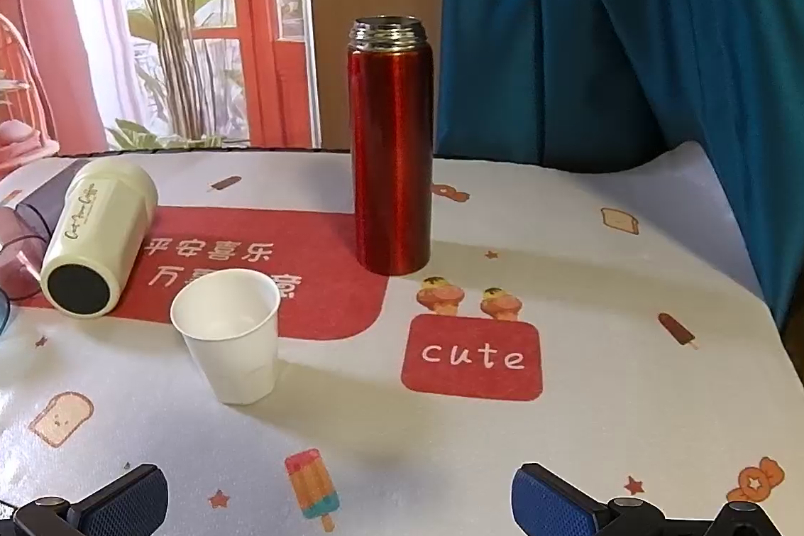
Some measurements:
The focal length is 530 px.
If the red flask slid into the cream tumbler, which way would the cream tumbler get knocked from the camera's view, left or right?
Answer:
Left.
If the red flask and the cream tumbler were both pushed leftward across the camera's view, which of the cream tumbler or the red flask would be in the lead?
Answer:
The cream tumbler.
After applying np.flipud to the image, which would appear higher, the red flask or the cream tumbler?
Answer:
The cream tumbler.
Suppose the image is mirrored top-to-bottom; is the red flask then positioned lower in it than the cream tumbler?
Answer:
Yes.
